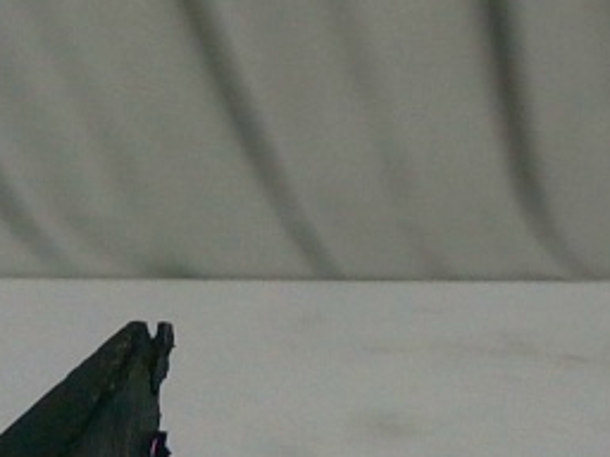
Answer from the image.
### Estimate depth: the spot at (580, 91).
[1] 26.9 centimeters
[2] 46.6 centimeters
[2] 46.6 centimeters

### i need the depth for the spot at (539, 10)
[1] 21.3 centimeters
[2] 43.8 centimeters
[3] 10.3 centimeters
[2] 43.8 centimeters

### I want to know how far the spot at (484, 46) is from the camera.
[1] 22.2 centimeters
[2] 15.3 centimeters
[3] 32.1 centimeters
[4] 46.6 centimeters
[4] 46.6 centimeters

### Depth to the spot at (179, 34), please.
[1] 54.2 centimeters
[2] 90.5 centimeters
[1] 54.2 centimeters

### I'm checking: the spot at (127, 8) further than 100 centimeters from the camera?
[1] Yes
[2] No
[2] No

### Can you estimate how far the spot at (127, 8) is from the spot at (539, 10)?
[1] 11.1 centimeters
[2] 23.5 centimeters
[2] 23.5 centimeters

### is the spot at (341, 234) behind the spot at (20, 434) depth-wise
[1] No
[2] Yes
[2] Yes

